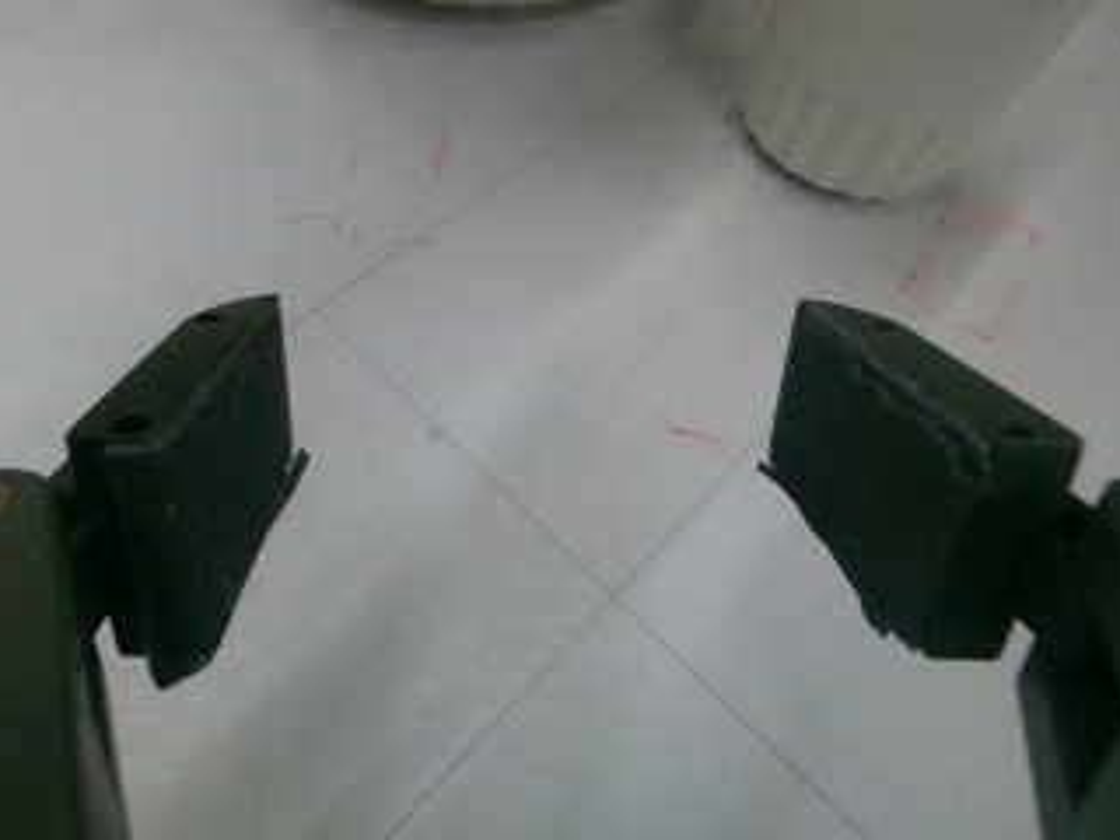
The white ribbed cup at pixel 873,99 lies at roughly 17.2 centimeters from the camera.
